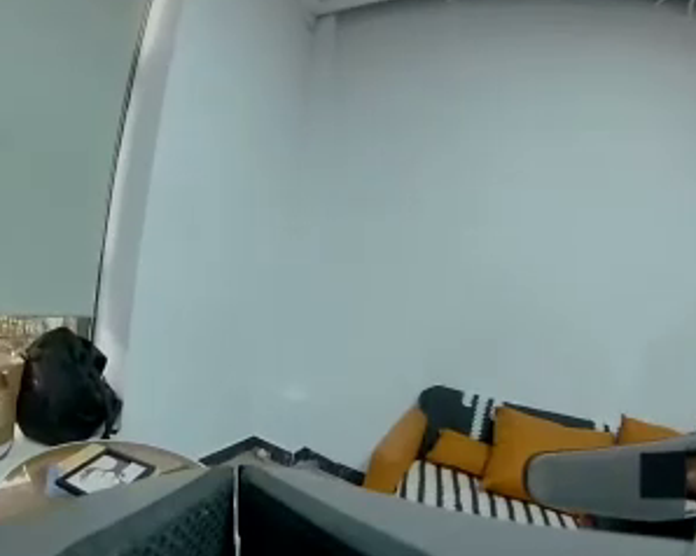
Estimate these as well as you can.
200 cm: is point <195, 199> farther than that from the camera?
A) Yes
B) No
B
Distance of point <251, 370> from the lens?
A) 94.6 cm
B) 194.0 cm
B
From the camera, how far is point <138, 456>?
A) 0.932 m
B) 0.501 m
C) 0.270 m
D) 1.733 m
A
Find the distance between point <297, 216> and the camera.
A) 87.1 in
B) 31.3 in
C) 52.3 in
A
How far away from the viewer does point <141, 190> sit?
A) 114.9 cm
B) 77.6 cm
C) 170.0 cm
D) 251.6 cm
A
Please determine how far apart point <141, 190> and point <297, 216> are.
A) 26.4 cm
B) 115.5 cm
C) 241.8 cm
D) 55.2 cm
B
